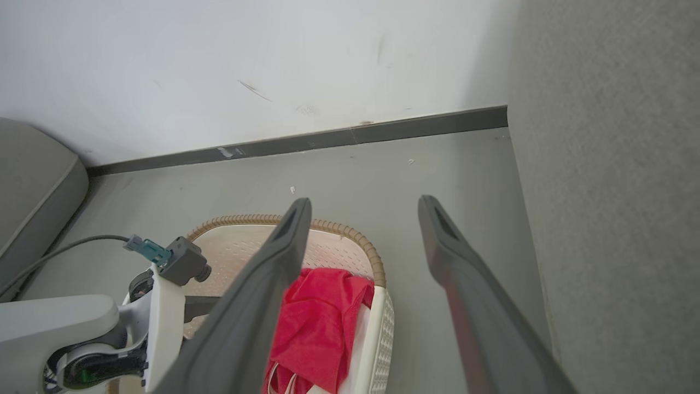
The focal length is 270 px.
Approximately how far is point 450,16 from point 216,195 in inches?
23.11

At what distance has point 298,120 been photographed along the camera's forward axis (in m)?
0.556

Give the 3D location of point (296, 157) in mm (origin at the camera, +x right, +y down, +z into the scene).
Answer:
(-122, -81, 620)

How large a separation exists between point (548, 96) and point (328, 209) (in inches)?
14.74

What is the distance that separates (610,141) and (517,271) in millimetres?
263

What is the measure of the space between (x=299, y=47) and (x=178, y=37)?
21.0 centimetres

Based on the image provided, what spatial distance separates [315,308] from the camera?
362 mm

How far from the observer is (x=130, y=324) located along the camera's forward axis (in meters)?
0.232

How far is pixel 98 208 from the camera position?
32.48 inches

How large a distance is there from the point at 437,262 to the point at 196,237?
1.184 ft

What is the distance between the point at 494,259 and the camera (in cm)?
35.4

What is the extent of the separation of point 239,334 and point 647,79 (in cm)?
16.7

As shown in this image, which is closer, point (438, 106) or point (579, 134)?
point (579, 134)

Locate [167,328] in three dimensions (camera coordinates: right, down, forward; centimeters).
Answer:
(-14.9, 11.0, 21.7)

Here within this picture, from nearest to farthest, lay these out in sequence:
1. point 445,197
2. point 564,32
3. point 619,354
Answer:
point 619,354 → point 564,32 → point 445,197

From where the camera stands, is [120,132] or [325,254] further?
[120,132]

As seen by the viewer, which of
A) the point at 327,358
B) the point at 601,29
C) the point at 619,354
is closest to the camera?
the point at 619,354

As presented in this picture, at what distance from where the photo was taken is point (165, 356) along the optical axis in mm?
212

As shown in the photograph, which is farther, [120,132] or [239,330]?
[120,132]

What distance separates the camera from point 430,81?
42.5 centimetres

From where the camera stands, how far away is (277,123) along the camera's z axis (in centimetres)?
57.4

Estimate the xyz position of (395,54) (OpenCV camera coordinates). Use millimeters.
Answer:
(66, -202, 400)

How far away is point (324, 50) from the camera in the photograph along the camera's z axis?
16.32 inches
